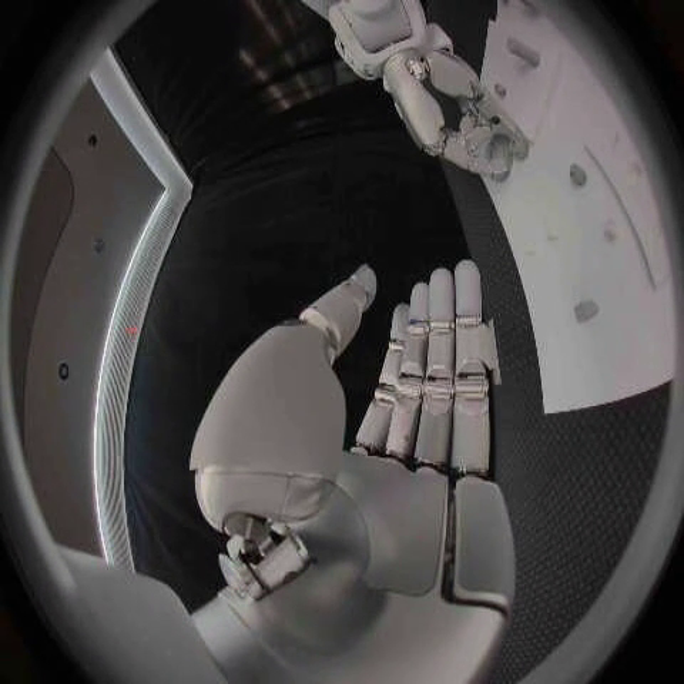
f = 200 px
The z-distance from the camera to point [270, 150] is 102 cm.
